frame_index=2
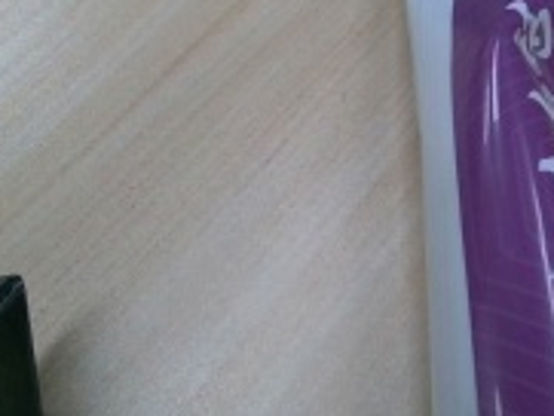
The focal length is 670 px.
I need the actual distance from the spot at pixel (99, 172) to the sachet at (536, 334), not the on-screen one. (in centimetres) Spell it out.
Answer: eight centimetres
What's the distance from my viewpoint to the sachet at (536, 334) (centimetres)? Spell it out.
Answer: seven centimetres
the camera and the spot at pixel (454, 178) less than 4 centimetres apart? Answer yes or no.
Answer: no
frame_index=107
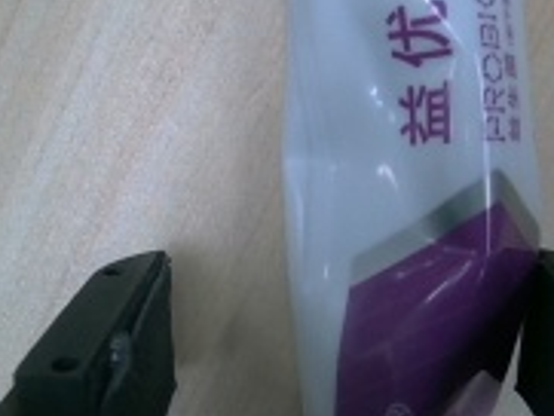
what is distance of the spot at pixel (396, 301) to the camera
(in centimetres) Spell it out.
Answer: nine centimetres
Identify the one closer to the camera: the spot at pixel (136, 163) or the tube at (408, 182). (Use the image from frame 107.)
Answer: the tube at (408, 182)
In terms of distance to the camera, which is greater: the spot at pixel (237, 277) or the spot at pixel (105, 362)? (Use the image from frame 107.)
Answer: the spot at pixel (237, 277)
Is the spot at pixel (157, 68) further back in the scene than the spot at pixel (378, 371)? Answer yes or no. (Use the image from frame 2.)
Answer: yes
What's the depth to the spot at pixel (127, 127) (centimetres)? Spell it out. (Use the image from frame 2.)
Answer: thirteen centimetres
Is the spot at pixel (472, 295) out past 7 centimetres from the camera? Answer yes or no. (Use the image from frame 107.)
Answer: yes
